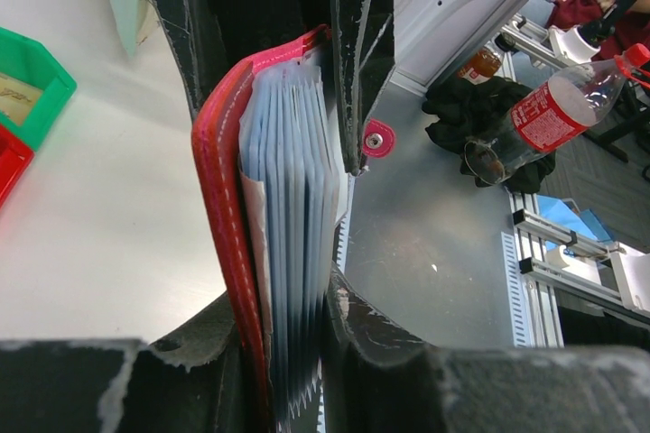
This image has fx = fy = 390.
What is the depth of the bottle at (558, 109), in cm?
65.0
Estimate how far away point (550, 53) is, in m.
1.218
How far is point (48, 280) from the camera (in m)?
0.436
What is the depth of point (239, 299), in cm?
8.6
